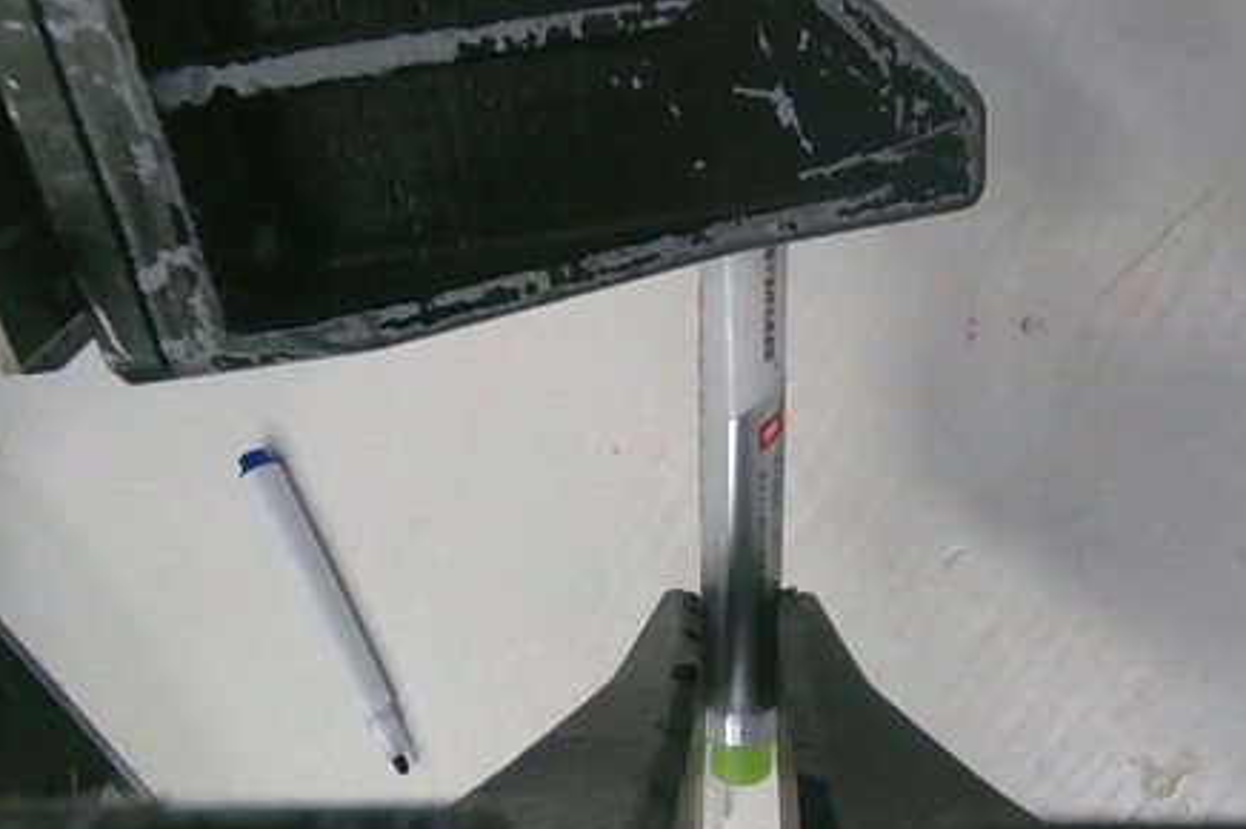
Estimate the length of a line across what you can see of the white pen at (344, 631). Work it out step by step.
Physical span ~ 8.6 cm
Endpoints: (252, 450), (410, 761)
Span in pixels = sqrt((410 - 252)**2 + (761 - 450)**2) = 349 px
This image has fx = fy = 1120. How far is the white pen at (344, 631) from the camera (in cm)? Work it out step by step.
Distance from the camera = focal length * physical span / span in pixels = 1120 * 8.6 / 349 = 27.6 cm
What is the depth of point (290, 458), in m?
0.276
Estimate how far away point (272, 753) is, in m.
0.297
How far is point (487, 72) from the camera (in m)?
0.101
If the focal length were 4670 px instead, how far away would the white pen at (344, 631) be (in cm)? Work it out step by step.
Distance from the camera = focal length * physical span / span in pixels = 4670 * 8.6 / 349 = 115.1 cm
